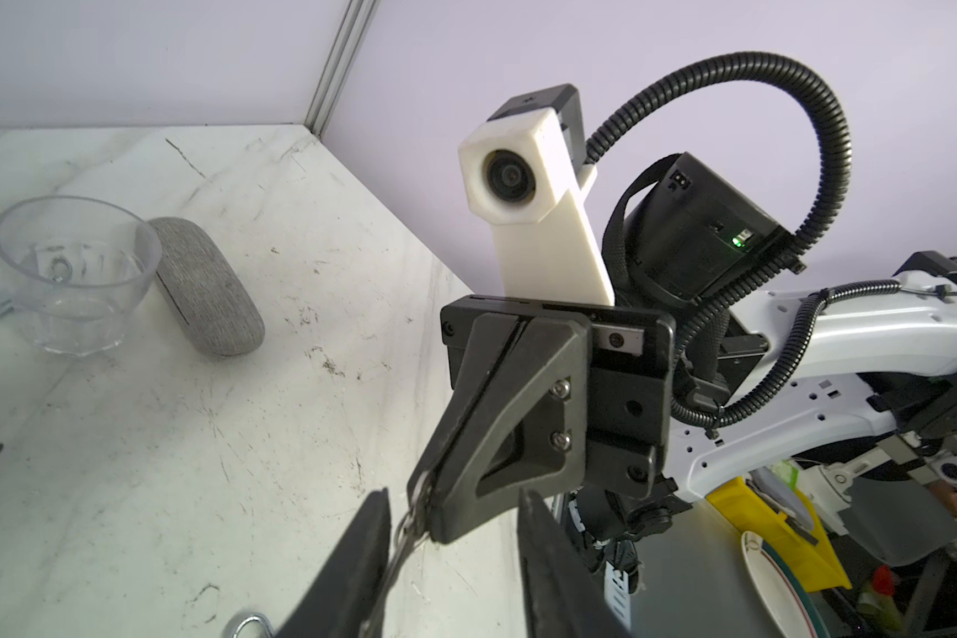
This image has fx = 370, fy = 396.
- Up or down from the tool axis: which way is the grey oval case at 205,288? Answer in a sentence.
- In the tool frame, the vertical direction toward the grey oval case at 205,288 is down.
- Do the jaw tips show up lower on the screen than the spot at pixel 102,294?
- Yes.
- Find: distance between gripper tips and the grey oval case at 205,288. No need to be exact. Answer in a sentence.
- The grey oval case at 205,288 is located 35 centimeters from the end effector's fingertips.
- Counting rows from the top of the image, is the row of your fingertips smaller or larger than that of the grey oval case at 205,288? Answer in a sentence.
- The row number is larger for the fingertips.
